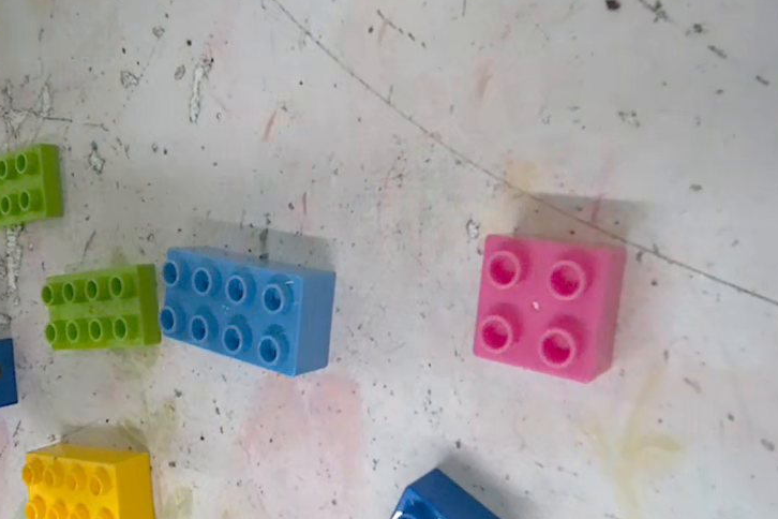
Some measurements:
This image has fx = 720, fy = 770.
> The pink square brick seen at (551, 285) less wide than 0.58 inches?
no
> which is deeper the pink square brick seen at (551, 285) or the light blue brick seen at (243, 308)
The more distant is the light blue brick.
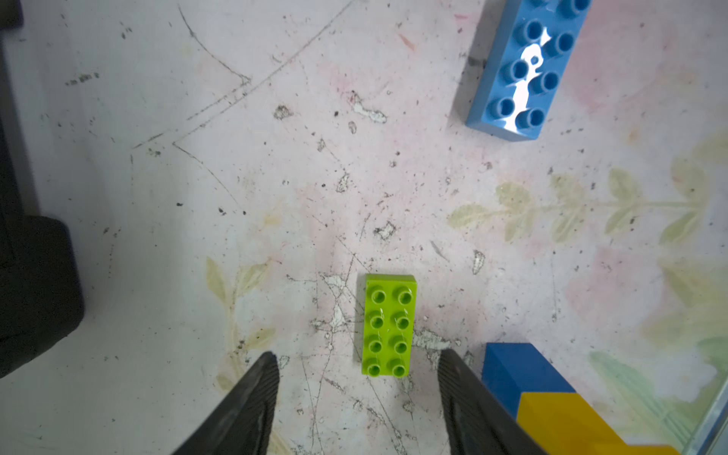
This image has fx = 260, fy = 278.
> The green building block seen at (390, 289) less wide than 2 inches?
yes
